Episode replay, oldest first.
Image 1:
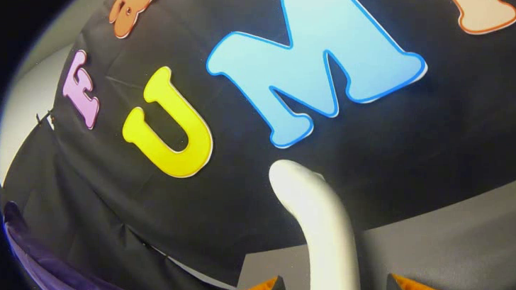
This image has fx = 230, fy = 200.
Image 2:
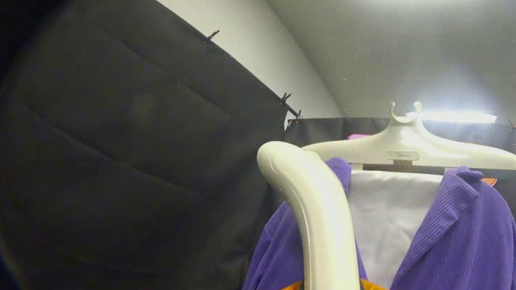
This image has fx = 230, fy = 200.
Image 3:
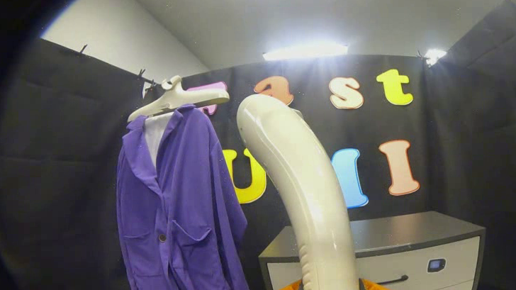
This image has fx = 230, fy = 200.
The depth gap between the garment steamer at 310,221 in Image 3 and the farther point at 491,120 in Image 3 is 0.399 m.
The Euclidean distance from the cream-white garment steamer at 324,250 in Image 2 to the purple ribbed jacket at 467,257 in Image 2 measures 0.175 m.
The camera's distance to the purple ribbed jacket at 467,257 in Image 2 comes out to 0.131 m.
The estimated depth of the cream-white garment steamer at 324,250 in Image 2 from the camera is 0.109 m.
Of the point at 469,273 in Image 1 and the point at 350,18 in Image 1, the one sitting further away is the point at 350,18 in Image 1.
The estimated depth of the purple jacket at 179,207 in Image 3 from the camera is 0.530 m.
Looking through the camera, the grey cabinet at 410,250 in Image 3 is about 0.324 m away.
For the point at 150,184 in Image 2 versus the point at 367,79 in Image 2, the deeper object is the point at 367,79 in Image 2.
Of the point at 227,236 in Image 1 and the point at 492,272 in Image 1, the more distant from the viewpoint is the point at 227,236 in Image 1.
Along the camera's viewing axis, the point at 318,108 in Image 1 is 0.414 m out.
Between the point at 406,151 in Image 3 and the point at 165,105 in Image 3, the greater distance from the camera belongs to the point at 406,151 in Image 3.
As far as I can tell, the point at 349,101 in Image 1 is 0.384 m from the camera.
